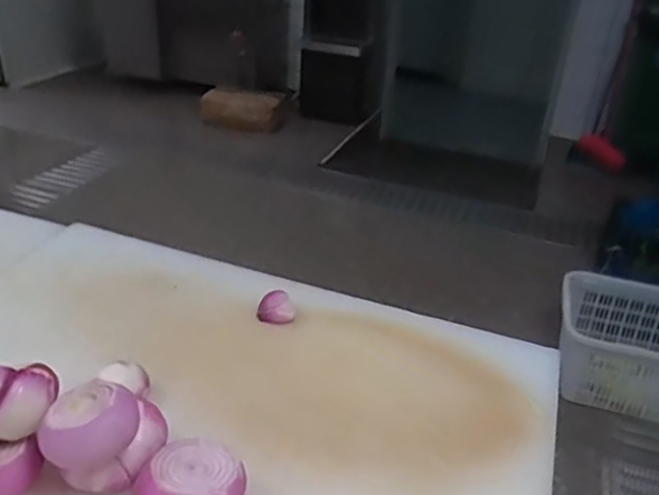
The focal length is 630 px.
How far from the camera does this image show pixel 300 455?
684 mm

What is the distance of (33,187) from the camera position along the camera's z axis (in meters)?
2.698

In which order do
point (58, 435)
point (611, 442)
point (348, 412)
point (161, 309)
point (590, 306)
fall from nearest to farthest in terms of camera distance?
point (58, 435)
point (348, 412)
point (161, 309)
point (611, 442)
point (590, 306)

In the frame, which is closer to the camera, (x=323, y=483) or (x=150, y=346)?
(x=323, y=483)

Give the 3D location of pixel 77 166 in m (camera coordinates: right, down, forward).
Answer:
(-1.060, -0.342, 2.702)

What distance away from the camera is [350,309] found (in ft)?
2.870

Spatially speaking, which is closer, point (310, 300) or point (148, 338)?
point (148, 338)

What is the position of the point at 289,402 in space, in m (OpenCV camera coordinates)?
(-0.047, 0.182, 0.739)

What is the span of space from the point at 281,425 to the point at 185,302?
241mm

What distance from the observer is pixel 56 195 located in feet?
8.836

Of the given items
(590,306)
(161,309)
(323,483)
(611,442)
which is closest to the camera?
(323,483)

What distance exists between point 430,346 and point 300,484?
10.65 inches

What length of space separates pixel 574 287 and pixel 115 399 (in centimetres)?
173.2

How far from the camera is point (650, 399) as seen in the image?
1.765 meters

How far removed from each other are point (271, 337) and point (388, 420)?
7.51 inches

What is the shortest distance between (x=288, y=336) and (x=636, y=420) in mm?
1397

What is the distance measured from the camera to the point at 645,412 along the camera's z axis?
179.5 centimetres

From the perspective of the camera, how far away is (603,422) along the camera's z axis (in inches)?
70.57

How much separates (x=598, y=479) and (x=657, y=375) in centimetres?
34.4

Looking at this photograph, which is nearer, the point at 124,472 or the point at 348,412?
the point at 124,472

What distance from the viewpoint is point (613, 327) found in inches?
80.57

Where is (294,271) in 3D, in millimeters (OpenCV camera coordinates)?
(-128, 90, 2337)

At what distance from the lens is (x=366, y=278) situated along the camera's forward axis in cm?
240.8
